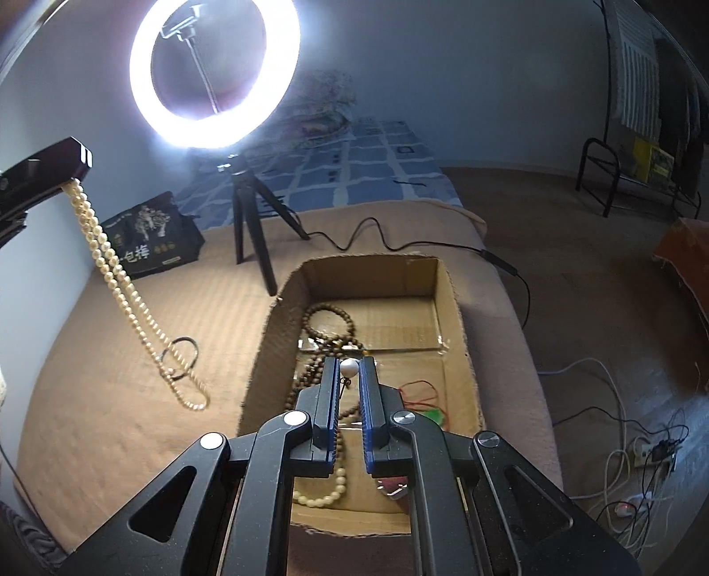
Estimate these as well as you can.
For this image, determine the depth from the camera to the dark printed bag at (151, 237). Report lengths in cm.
The dark printed bag at (151, 237) sits about 44 cm away.
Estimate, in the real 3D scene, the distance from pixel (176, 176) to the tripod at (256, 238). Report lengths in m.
Somewhere around 0.95 m.
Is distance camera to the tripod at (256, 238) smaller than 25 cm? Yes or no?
no
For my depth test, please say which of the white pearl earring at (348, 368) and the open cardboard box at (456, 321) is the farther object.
It would be the open cardboard box.
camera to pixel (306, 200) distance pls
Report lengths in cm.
The camera is 60 cm from pixel (306, 200).
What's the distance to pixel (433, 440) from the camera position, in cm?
That's 7 cm.
